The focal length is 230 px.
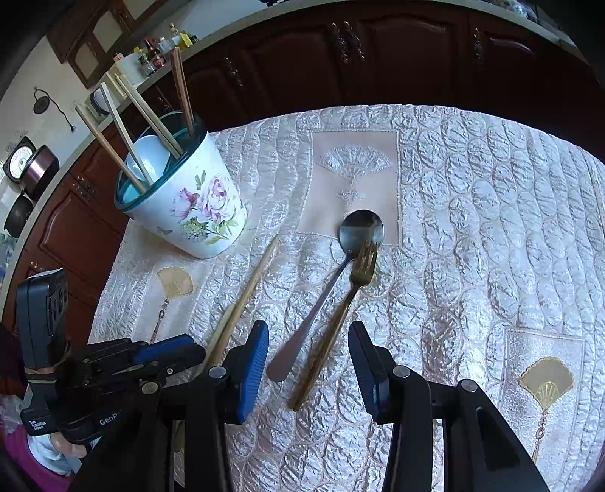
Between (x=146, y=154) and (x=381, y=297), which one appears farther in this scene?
(x=146, y=154)

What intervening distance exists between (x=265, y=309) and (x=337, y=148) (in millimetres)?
188

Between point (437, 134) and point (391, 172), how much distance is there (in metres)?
0.072

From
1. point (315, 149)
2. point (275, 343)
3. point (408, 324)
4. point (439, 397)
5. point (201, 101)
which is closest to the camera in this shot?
point (439, 397)

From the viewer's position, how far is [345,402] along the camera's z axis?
0.144m

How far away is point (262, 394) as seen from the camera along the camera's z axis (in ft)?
0.539

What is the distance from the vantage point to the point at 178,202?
0.175 metres

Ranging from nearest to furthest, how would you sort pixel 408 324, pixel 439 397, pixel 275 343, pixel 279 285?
1. pixel 439 397
2. pixel 408 324
3. pixel 275 343
4. pixel 279 285

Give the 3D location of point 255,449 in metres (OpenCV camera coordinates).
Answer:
(-0.038, 0.140, 0.140)

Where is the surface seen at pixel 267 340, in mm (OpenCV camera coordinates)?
(-20, 37, 119)

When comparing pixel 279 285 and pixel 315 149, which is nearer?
pixel 279 285

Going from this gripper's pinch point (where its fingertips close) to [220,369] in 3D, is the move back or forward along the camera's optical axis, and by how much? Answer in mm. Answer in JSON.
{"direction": "back", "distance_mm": 50}

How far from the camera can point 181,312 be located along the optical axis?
0.743 ft

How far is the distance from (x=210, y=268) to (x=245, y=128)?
0.204m

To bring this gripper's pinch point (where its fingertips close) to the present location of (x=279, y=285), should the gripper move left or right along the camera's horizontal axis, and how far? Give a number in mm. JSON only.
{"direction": "left", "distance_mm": 23}

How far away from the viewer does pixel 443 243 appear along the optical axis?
176mm

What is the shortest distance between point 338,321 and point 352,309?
15 millimetres

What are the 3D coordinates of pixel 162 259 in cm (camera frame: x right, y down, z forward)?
(-19.5, -1.3, 27.7)

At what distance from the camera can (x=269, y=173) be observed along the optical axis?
0.271 metres

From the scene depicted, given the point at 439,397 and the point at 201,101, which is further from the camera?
the point at 201,101

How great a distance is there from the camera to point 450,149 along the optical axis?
184 mm

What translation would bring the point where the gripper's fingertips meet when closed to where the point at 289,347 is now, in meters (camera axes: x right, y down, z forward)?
(-0.013, 0.025, 0.049)

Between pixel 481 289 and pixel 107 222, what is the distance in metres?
1.415

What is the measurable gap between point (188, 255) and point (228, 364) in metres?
0.220

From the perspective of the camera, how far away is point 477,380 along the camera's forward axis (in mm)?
116

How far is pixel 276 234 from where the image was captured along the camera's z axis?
0.235m

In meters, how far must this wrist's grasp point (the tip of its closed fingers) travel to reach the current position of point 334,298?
0.063
